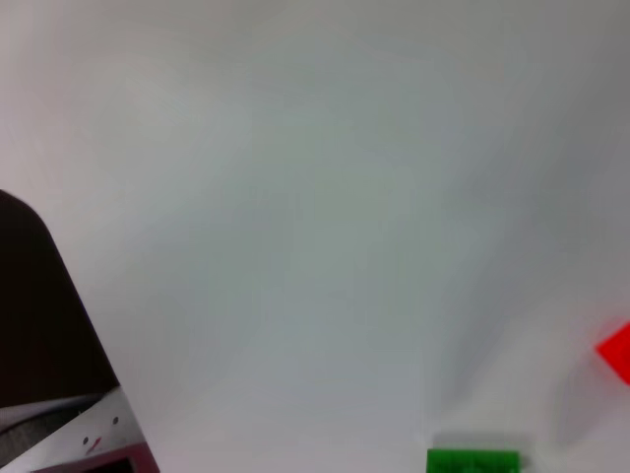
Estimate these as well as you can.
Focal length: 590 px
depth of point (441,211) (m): 0.236
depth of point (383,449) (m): 0.231
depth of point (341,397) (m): 0.239
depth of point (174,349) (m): 0.266
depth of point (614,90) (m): 0.221
